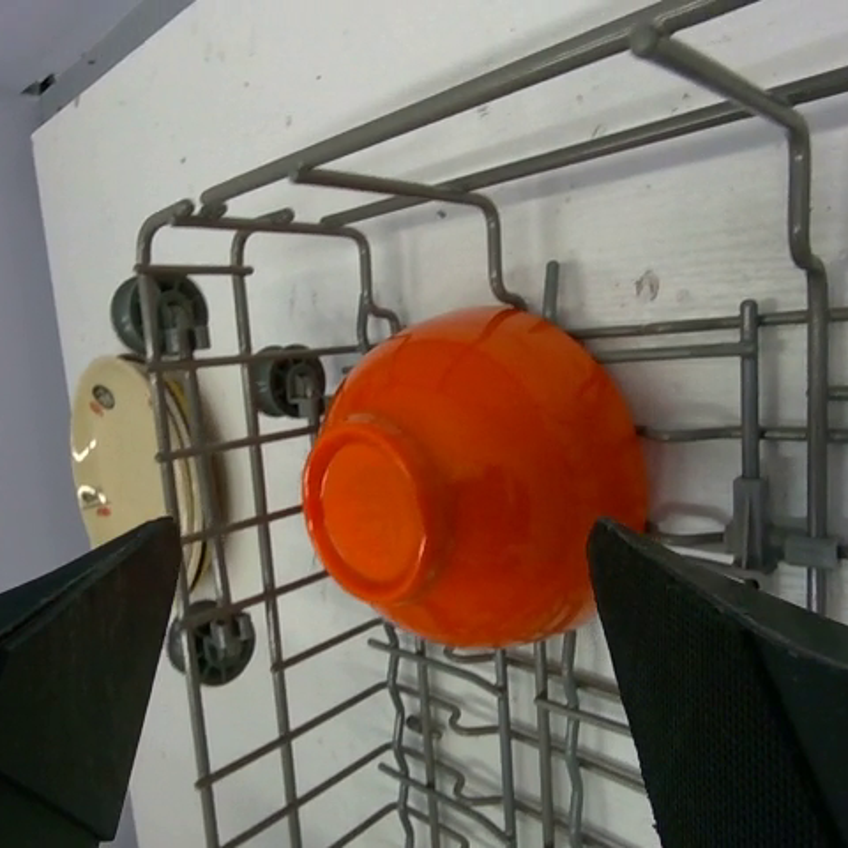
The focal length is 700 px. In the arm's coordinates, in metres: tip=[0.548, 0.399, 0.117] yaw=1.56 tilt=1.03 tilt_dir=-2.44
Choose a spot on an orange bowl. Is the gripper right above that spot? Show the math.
Orange bowl: pixel (470, 454)
Spot straight below the gripper: (497, 488)
Error right in the picture ≈ -0.007 m
Error up in the picture ≈ 0.008 m
Picture right, in the arm's axes = (cos(yaw), sin(yaw)) = (cos(1.56), sin(1.56)) = (0.011, 1.000)
Picture up, in the arm's axes = (-sin(yaw), cos(yaw)) = (-1.000, 0.011)
Move = error right × picture right + error up × picture up = -0.007 × (0.011, 1.000) + 0.008 × (-1.000, 0.011) = (-0.008, -0.007) m
Target = tip + move = (0.548, 0.399) + (-0.008, -0.007) = (0.540, 0.392) m
Distance to move = √((-0.008)² + (-0.007)²) = 0.011 m
Lined up (within 0.02 m)? 0.011 < 0.02, so yes
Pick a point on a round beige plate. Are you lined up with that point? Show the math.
Round beige plate: pixel (117, 477)
Spot straight below the gripper: (497, 488)
Error right in the picture ≈ -0.329 m
Error up in the picture ≈ -0.058 m
Picture right, in the arm's axes = (cos(yaw), sin(yaw)) = (cos(1.56), sin(1.56)) = (0.011, 1.000)
Picture up, in the arm's axes = (-sin(yaw), cos(yaw)) = (-1.000, 0.011)
Move = error right × picture right + error up × picture up = -0.329 × (0.011, 1.000) + (-0.058) × (-1.000, 0.011) = (0.054, -0.330) m
Target = tip + move = (0.548, 0.399) + (0.054, -0.330) = (0.602, 0.069) m
Distance to move = √(0.054² + (-0.330)²) = 0.334 m
Lined up (within 0.02 m)? 0.334 ≥ 0.02, so no
